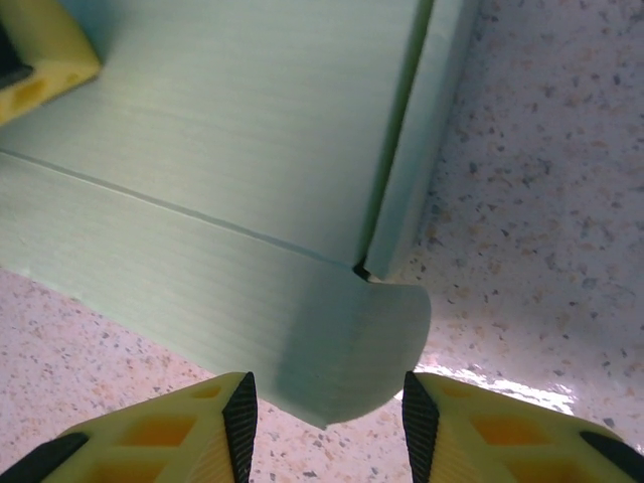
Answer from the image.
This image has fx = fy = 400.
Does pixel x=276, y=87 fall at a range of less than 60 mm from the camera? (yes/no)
No
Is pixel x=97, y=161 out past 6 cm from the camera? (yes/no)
Yes
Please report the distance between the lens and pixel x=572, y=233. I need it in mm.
It's about 106 mm away.
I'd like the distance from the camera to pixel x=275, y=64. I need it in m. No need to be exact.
Estimated at 0.09 m.
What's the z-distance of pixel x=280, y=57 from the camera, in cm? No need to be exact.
About 9 cm.
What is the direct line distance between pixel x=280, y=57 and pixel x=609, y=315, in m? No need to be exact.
Around 0.11 m, point to point.
